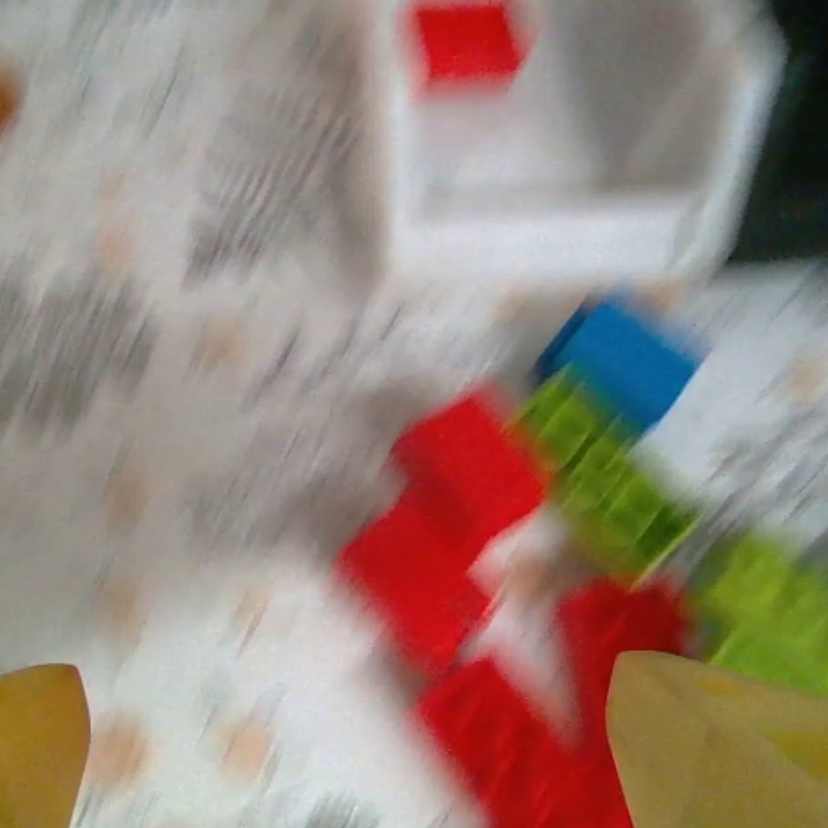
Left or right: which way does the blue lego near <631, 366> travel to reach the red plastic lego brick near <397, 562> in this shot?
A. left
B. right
A
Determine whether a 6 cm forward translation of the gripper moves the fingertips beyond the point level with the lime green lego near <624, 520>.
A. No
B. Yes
A
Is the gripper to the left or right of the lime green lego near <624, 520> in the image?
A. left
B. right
A
